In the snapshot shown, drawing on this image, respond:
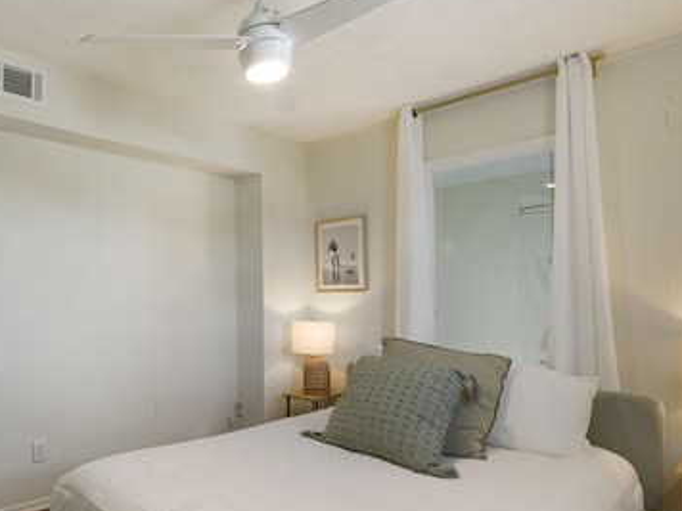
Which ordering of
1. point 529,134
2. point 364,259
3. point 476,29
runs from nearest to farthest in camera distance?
point 476,29, point 529,134, point 364,259

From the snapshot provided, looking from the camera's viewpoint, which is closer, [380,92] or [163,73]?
[163,73]

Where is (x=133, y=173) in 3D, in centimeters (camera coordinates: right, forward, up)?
(-138, 326, 55)

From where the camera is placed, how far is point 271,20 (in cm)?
190

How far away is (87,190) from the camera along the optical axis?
298cm

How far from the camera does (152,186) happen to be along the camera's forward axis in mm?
3368

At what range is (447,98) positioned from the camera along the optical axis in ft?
11.5

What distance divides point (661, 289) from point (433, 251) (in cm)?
119

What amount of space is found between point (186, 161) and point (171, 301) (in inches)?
38.1

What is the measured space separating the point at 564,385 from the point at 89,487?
2092 mm

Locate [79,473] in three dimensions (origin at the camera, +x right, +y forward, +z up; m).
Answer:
(-1.01, 1.79, -0.84)

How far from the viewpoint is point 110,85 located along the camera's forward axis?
2885 mm

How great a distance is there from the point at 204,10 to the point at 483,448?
2.26 m

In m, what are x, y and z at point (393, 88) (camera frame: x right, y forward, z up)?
(0.27, 3.33, 0.99)

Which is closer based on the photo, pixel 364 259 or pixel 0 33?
pixel 0 33

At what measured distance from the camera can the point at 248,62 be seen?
191 centimetres

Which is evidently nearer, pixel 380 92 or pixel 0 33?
pixel 0 33

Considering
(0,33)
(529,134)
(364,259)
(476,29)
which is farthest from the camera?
(364,259)

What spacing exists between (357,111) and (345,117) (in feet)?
0.42

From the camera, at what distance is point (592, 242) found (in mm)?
2939

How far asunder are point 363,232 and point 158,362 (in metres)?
1.75

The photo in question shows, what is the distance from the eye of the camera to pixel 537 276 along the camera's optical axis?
12.6 ft

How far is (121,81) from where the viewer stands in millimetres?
2884
